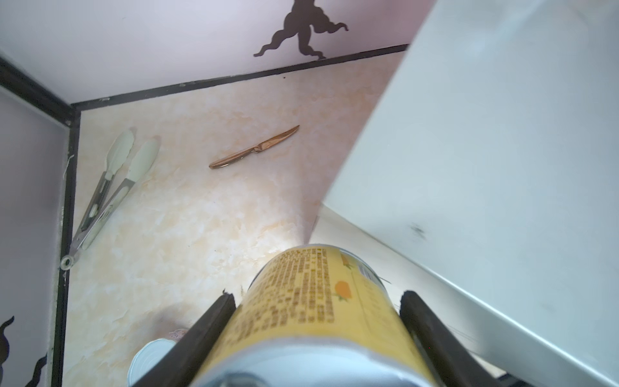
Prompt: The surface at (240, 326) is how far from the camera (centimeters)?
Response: 6.1

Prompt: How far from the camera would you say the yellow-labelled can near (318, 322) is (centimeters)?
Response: 5.4

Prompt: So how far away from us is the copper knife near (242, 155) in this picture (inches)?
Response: 18.7

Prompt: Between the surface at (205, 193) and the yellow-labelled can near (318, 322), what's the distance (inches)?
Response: 17.8

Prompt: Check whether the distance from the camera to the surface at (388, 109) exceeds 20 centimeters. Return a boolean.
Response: false

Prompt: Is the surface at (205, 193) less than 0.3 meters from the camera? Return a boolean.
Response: false

